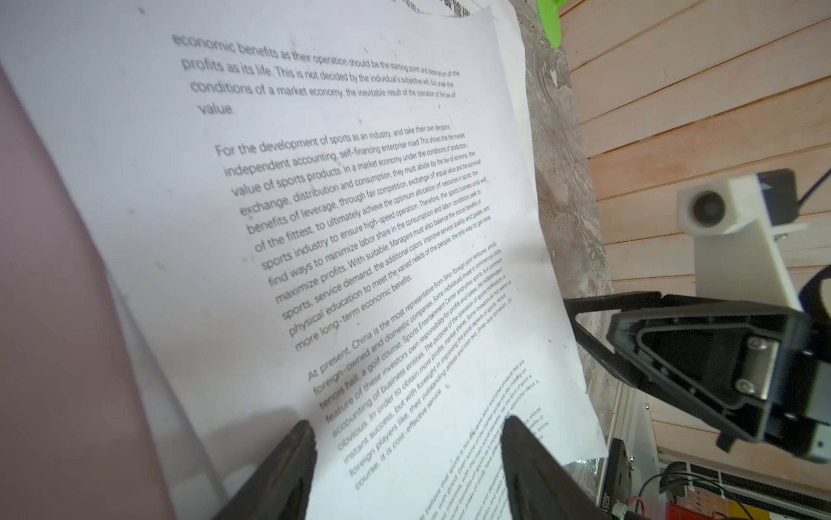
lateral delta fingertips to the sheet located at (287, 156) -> My estimate is 4.0 centimeters to the left.
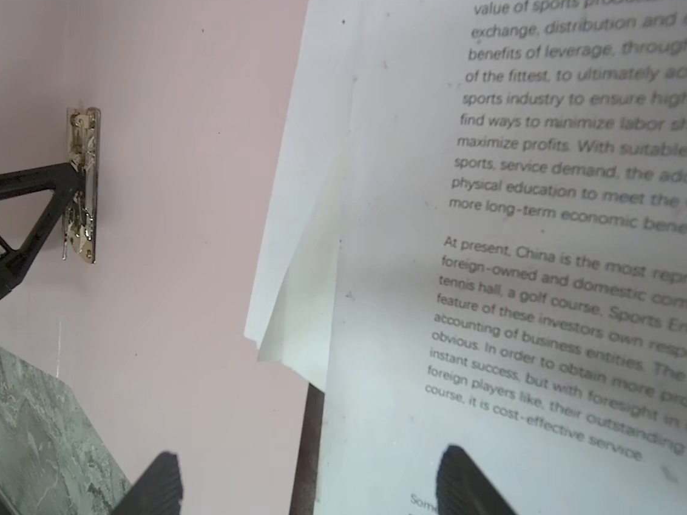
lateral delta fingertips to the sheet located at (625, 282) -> My estimate is 8.6 centimeters to the right.
